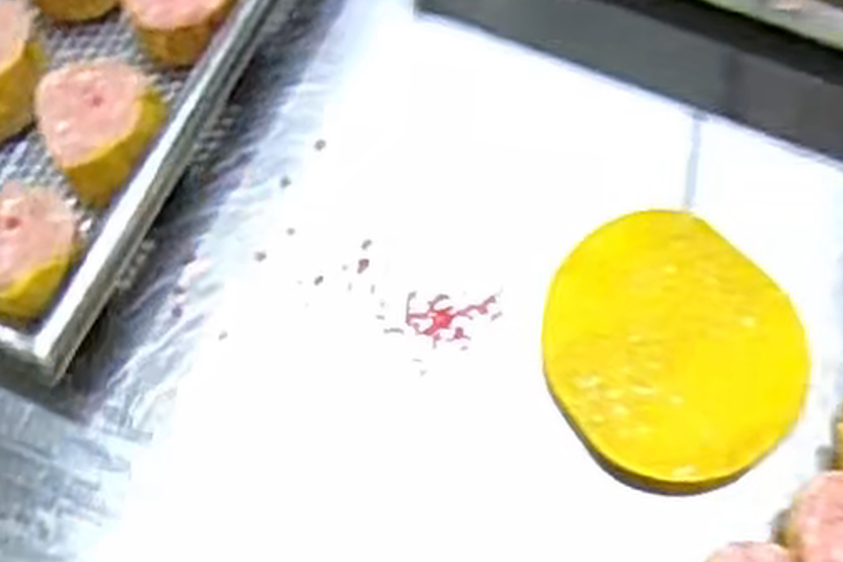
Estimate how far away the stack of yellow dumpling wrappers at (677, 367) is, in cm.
39.5
